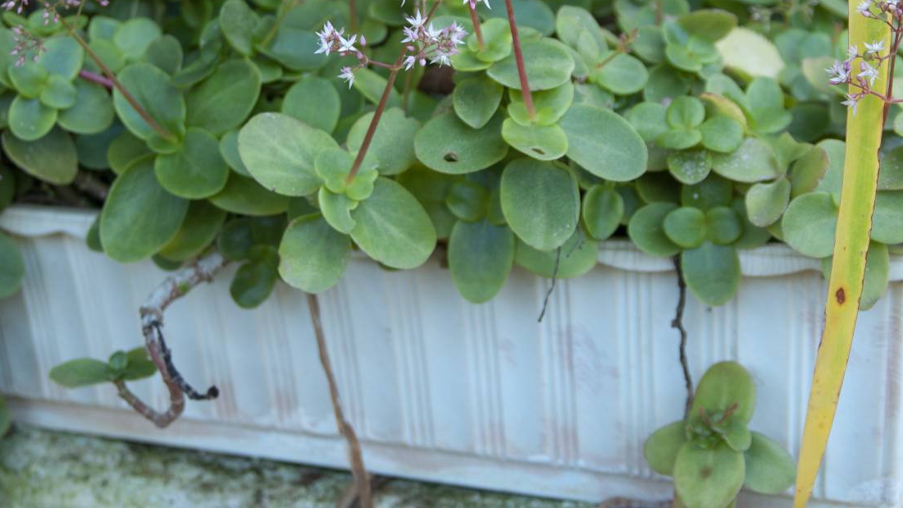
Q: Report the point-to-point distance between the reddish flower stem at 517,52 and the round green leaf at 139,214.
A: 9.2 inches.
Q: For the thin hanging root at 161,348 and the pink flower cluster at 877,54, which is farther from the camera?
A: The thin hanging root.
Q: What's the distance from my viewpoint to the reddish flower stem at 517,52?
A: 30.2 inches.
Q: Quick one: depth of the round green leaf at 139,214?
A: 33.5 inches.
